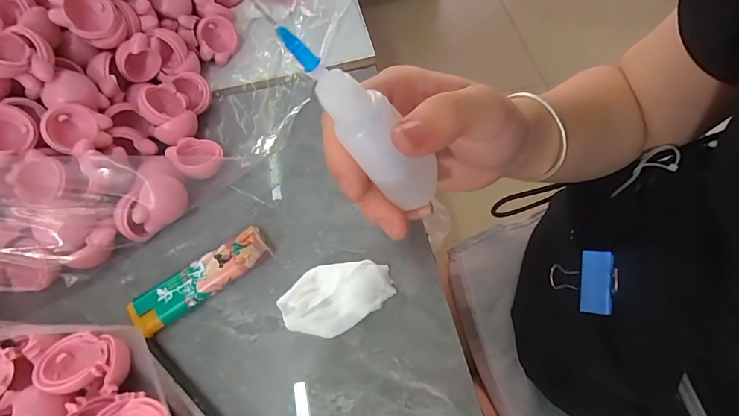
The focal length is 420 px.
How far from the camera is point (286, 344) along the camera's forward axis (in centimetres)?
21.9

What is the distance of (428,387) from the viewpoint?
0.673ft

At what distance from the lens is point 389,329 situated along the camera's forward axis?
22.0 centimetres

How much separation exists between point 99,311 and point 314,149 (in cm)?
15.6

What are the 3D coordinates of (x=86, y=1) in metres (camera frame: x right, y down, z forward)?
(-0.175, -0.128, 0.257)

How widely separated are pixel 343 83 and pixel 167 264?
0.17 m

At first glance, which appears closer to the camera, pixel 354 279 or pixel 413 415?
pixel 413 415

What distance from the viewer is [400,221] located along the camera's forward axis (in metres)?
0.18

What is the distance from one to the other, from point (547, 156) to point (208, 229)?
217 millimetres

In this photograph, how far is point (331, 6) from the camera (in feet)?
1.11

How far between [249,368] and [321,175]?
0.12m

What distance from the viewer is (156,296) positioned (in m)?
0.22

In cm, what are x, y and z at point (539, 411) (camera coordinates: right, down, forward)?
(13.2, 15.8, 32.3)

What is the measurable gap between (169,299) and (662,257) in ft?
1.05

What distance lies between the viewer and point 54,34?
0.25 meters

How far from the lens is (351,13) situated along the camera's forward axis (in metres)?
0.33

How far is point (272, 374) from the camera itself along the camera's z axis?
211 millimetres

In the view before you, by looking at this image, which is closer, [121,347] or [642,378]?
[121,347]

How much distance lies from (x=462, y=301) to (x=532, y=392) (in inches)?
3.73

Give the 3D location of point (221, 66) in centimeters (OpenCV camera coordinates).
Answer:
(-11.2, -10.6, 31.3)

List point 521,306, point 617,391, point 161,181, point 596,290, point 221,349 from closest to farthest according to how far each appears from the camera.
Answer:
point 221,349
point 161,181
point 596,290
point 617,391
point 521,306

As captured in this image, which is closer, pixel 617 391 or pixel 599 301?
pixel 599 301

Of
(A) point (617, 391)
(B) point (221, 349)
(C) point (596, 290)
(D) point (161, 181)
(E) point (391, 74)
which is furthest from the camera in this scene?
(A) point (617, 391)
